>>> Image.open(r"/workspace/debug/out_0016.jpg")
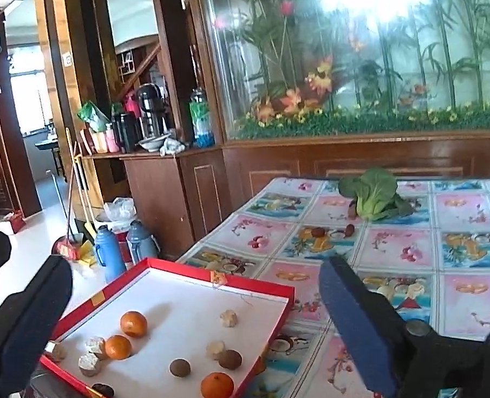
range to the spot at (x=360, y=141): 1.43 m
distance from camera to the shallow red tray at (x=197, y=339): 0.40 m
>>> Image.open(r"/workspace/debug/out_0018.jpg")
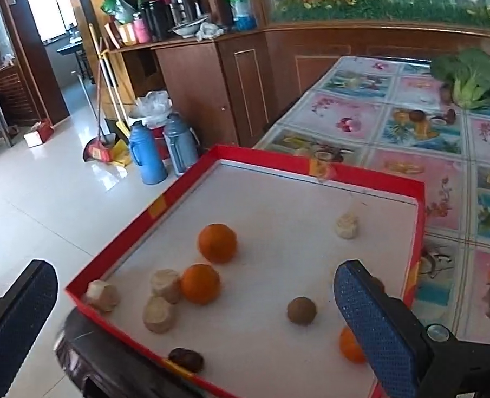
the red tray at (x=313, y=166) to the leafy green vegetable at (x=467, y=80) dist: 0.35 m
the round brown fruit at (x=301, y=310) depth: 0.24 m
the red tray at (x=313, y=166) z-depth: 0.37 m
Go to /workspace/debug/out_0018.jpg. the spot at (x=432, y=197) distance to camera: 0.34 m
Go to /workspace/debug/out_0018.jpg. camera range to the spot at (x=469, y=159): 0.37 m
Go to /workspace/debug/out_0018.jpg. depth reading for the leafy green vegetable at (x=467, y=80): 0.45 m
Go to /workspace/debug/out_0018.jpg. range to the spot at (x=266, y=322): 0.25 m
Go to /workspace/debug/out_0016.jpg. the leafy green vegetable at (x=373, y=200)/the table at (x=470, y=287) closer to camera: the table
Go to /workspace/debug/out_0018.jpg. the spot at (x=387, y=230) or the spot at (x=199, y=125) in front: the spot at (x=387, y=230)
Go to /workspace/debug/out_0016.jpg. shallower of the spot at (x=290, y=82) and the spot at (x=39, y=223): the spot at (x=290, y=82)
